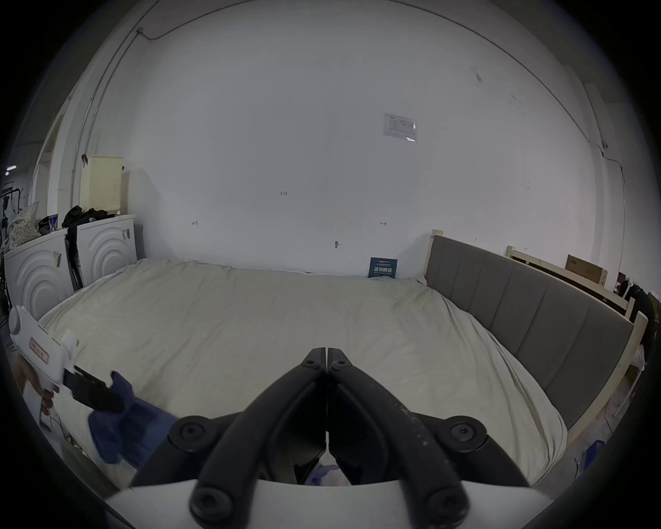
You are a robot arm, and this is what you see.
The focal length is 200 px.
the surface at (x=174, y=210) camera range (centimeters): 108.9
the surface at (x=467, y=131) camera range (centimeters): 95.2
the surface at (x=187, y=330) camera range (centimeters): 48.4
